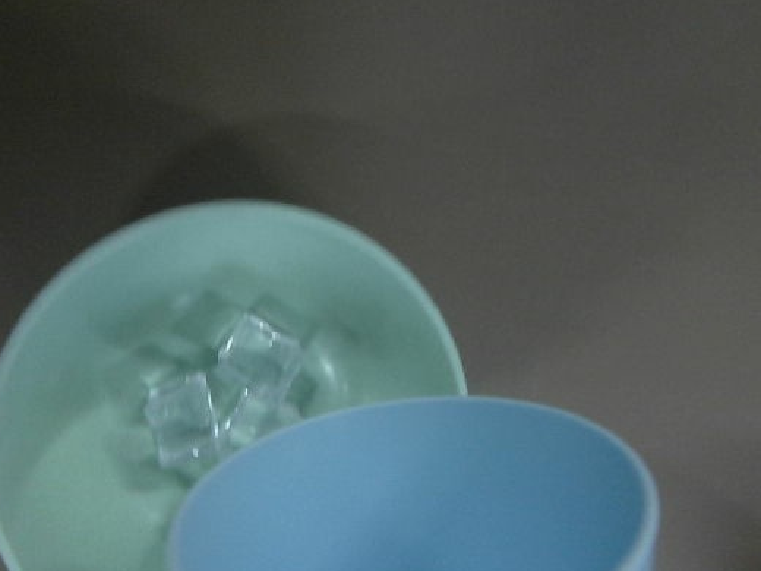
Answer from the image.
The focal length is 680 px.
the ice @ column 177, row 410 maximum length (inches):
1.1
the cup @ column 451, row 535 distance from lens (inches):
6.4
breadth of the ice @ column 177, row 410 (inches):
0.8
